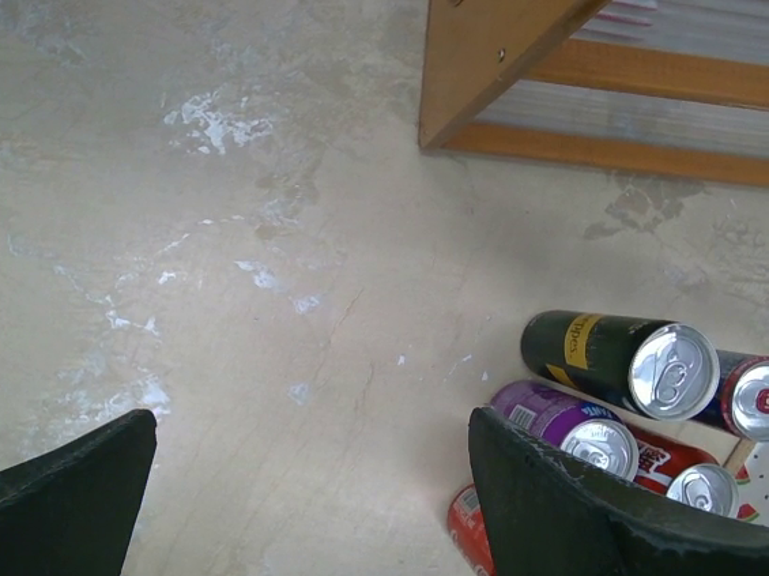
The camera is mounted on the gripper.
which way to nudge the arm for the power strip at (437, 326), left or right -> no power strip in this image
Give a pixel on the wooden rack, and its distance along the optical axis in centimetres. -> (498, 55), 25.8 centimeters
